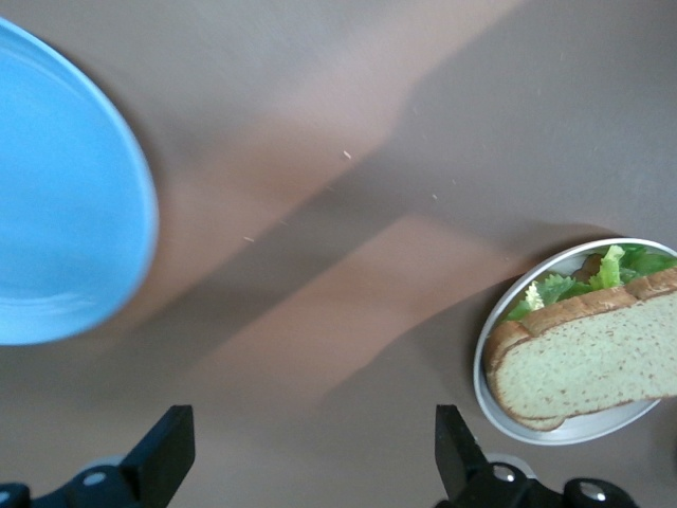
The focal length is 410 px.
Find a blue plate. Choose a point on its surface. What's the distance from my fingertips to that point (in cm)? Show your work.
Where the fingertips would meet: at (316, 413), depth ≈ 16.4 cm
Blue plate: at (53, 201), depth ≈ 25.7 cm
Forward = object depth - fingertip depth = 25.7 - 16.4 = 9.3 cm
Right of the fingertips ≈ -17.2 cm
Down from the fingertips ≈ -9.8 cm
Total distance = √(forward² + right² + down²) = √(9.3² + (-17.2)² + (-9.8)²) = 21.9 cm
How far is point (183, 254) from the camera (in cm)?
28.7
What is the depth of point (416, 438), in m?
0.383
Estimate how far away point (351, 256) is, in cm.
30.4
